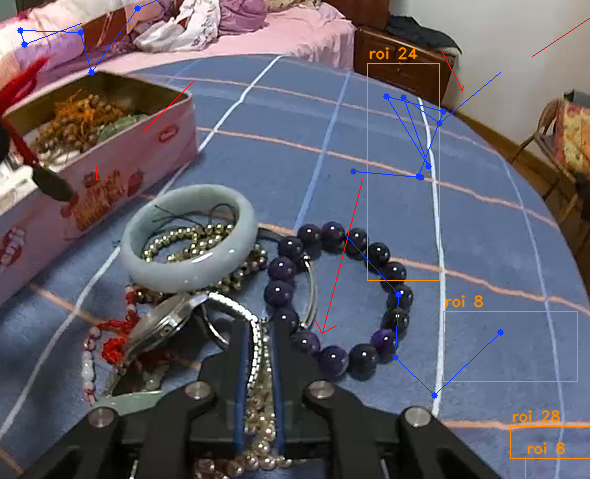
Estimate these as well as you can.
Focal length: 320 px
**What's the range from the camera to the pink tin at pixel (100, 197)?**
About 6.3 in.

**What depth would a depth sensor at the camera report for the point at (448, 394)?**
Its depth is about 5.0 in.

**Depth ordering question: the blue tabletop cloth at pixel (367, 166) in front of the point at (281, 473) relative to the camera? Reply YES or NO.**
NO.

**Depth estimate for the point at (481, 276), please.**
That's 6.9 in.

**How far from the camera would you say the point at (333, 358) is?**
It's roughly 4.9 in from the lens.

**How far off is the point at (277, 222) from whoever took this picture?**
I'd estimate 7.3 in.

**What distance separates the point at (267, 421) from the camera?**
About 4.2 in.

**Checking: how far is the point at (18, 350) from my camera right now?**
I'd estimate 4.2 in.

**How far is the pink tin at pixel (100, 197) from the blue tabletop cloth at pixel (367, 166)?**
I'd say 7.4 in.

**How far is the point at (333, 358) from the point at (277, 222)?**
~3.5 in

